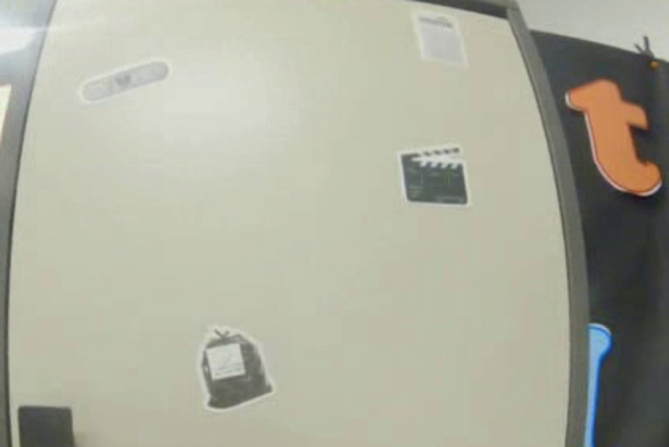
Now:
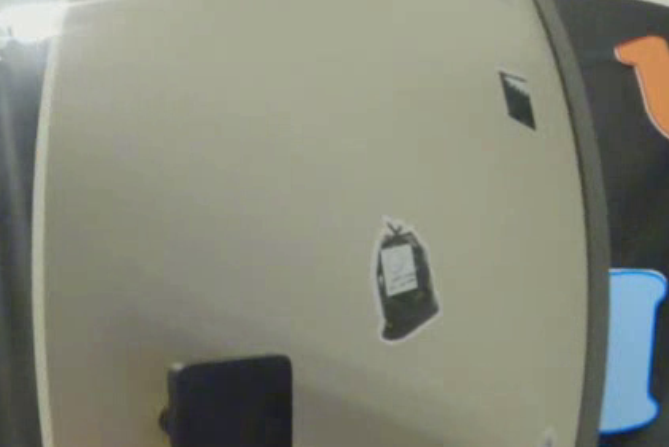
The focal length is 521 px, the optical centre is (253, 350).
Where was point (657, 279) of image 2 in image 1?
[602, 332]
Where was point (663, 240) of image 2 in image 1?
[606, 293]
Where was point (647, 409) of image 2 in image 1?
out of view
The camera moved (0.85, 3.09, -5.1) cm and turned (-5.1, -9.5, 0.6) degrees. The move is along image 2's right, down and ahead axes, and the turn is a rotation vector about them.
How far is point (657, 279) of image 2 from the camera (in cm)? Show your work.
Match in image 1: (602, 332)
Lens distortion: too large to triangulate
Depth ≈ 65.3 cm
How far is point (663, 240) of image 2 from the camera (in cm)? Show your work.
Match in image 1: (606, 293)
Lens distortion: too large to triangulate
Depth ≈ 64.1 cm
